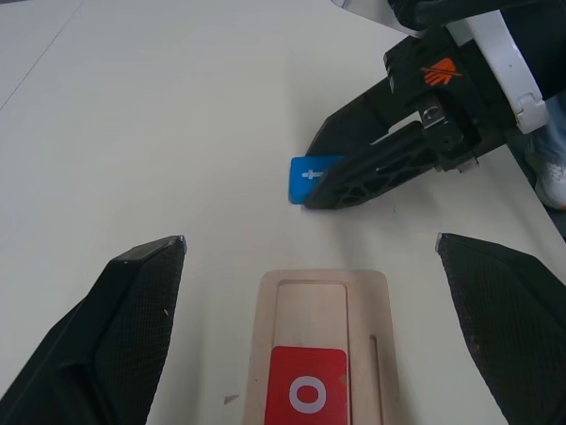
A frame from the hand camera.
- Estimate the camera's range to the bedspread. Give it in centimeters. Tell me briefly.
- No bedspread in view, so I can't say.
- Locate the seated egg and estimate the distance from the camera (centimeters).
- I don't see the seated egg anywhere in the frame.
